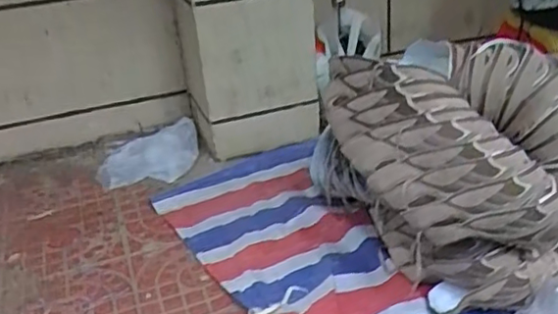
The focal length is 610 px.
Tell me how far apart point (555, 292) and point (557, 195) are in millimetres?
150

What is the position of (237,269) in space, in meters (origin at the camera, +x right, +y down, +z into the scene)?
(-0.082, 0.226, 1.228)

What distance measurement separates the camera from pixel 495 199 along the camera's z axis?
0.90m

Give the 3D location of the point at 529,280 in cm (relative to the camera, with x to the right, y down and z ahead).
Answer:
(39.7, 19.6, 93.7)

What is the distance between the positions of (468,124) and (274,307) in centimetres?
46.4

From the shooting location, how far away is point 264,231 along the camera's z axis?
1.27m

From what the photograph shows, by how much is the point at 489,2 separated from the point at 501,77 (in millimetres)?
745

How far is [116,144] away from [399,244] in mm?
814

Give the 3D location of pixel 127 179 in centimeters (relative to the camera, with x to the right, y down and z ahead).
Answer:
(-35.9, 5.3, 147.3)

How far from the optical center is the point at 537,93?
98.1cm

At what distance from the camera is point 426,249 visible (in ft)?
3.38

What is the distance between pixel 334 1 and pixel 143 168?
0.59 meters

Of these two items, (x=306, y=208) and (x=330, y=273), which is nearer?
(x=330, y=273)

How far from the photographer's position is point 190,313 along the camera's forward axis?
1129 millimetres

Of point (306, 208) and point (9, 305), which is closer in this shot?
point (9, 305)

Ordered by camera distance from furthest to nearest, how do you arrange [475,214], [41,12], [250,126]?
[250,126], [41,12], [475,214]

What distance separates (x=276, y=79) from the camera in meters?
1.37

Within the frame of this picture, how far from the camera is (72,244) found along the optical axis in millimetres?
1324

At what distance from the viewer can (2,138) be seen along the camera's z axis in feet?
5.05

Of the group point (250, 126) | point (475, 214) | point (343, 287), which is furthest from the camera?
point (250, 126)

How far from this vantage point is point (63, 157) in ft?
5.19

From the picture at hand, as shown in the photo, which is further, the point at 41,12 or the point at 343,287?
the point at 41,12

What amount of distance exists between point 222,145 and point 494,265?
0.74 m
